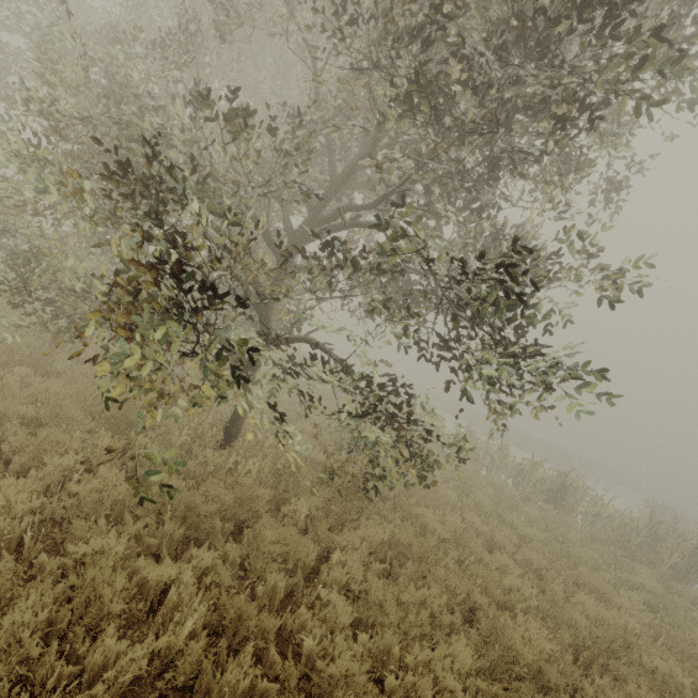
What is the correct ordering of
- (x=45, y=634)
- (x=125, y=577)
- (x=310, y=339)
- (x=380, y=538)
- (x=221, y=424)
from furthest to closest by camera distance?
(x=221, y=424)
(x=310, y=339)
(x=380, y=538)
(x=125, y=577)
(x=45, y=634)

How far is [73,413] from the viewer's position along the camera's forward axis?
563cm

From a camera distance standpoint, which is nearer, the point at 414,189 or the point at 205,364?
the point at 205,364

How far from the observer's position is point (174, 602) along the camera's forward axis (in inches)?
139

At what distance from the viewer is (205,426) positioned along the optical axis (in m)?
7.36

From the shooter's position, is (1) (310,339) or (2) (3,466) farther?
(1) (310,339)

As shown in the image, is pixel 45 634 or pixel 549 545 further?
pixel 549 545

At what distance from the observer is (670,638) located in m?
7.72

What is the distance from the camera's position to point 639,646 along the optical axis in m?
6.68

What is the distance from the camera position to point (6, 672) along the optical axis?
2473mm

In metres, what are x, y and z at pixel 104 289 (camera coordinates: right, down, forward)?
(-2.43, -0.59, 3.91)

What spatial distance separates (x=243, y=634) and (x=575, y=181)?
7.09m

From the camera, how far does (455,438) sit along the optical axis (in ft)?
21.4

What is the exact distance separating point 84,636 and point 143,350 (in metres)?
2.45

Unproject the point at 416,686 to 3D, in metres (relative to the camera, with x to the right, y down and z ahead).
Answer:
(0.65, 3.27, 3.70)

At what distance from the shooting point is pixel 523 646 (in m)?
4.76

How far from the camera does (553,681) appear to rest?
4.50m

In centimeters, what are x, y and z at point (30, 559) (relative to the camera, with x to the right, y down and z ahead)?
(-303, 200, 362)

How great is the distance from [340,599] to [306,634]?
0.81 meters

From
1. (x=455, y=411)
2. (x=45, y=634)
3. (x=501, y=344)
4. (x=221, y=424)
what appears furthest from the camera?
(x=455, y=411)

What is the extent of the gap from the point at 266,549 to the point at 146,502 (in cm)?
163

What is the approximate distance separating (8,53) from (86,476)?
37.3ft
